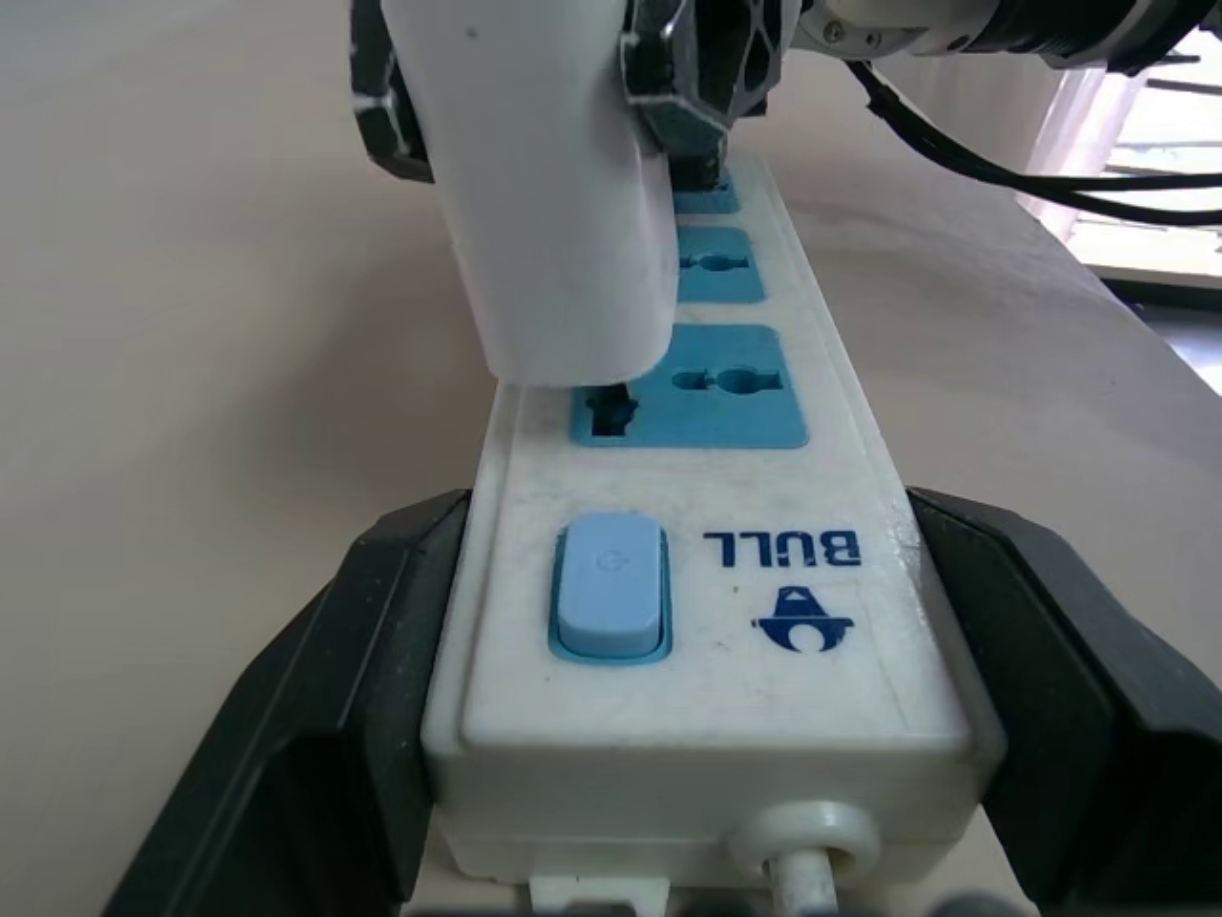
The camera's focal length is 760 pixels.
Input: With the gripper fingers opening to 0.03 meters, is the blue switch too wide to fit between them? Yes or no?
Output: No
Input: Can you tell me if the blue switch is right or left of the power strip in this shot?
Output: Left
